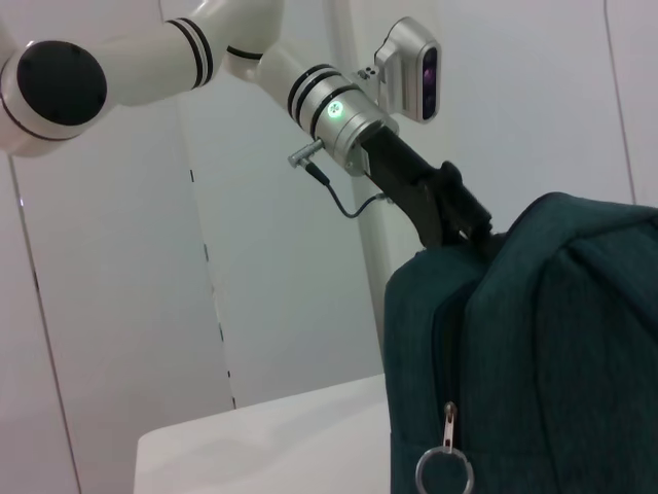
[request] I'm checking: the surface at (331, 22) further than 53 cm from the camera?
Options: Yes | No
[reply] Yes
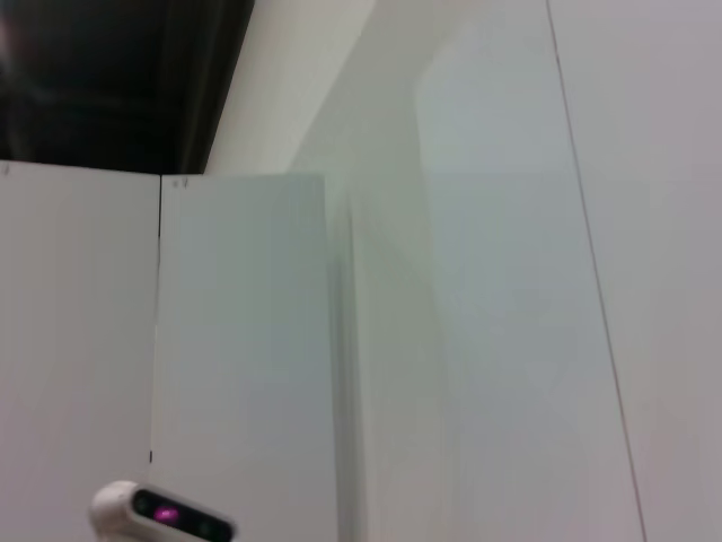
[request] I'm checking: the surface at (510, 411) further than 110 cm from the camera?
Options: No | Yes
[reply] No
